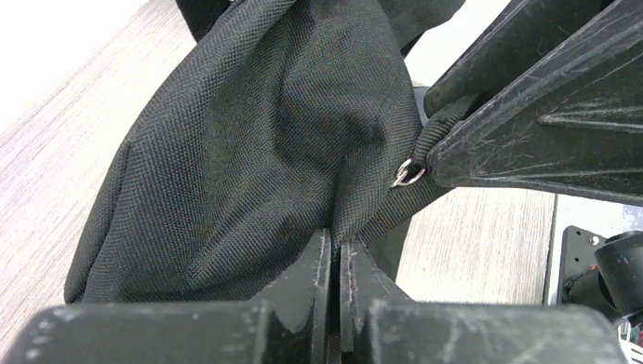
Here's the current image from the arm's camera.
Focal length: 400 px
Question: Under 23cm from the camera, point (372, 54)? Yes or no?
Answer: yes

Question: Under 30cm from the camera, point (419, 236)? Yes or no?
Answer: no

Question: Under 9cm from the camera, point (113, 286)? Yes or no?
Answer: no

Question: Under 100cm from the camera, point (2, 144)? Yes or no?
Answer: yes

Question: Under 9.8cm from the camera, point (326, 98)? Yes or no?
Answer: no

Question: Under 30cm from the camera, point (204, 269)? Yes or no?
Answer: yes

